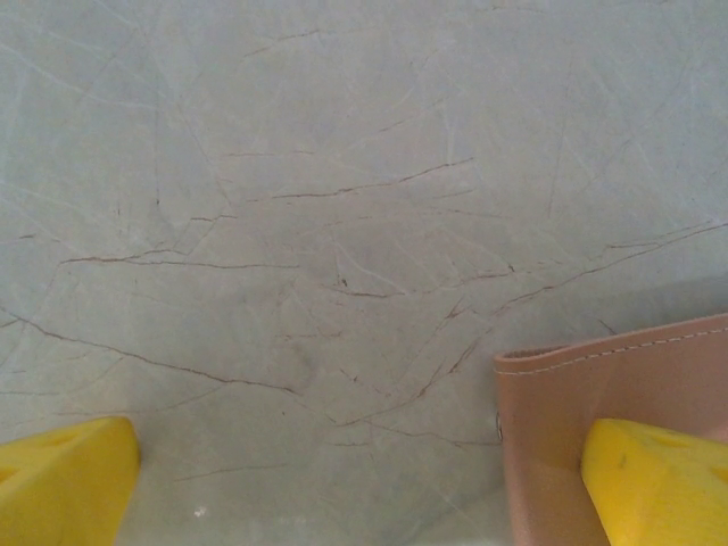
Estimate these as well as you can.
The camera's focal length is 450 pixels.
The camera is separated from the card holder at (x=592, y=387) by four inches.
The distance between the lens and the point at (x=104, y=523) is three inches.
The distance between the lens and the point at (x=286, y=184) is four inches.
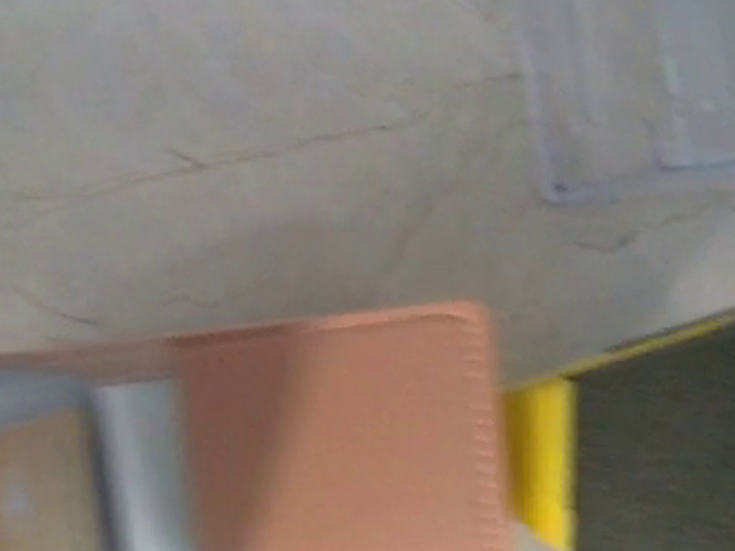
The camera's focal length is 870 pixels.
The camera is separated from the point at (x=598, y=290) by nine inches.
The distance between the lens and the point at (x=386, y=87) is eight inches.
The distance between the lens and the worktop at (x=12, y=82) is six inches.
